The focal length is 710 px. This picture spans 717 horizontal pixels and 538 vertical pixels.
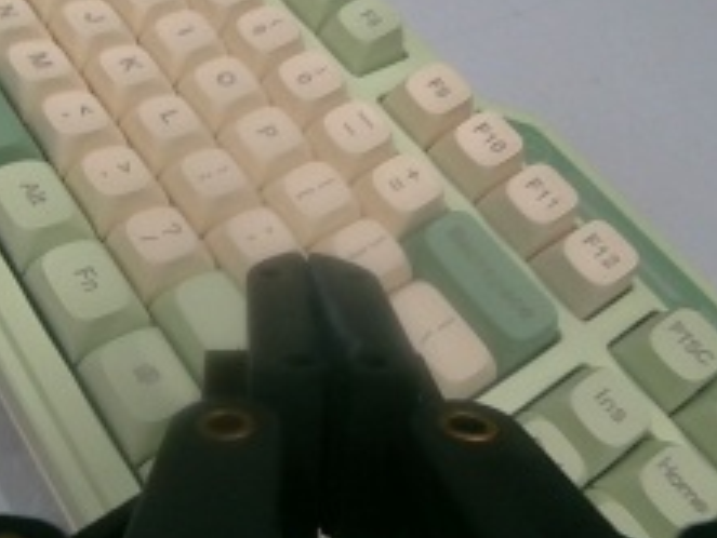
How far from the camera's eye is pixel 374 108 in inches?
7.32

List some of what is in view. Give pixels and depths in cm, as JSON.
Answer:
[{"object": "green enter key", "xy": [478, 286], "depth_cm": 15.7}, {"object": "keys", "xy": [244, 150], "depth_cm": 16.4}]

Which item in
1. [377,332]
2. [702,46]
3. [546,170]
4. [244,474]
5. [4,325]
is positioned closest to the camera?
[244,474]

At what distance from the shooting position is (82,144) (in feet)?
0.49

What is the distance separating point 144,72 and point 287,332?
10.4cm

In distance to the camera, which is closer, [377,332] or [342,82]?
[377,332]

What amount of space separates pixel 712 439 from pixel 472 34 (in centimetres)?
17.5

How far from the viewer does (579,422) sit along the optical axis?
146 millimetres

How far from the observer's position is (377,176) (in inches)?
6.54

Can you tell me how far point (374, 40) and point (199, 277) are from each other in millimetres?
87

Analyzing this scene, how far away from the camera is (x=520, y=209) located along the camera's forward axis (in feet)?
0.56

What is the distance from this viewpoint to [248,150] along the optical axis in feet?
0.54

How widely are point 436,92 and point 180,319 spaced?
0.09 meters

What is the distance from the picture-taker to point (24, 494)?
13.1 centimetres

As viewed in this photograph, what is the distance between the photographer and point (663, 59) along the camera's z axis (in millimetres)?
308

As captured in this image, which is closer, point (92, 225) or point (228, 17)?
point (92, 225)

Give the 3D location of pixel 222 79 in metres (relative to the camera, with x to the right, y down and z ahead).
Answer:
(-0.034, -0.047, 0.172)

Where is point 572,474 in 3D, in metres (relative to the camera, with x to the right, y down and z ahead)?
(0.040, 0.040, 0.141)
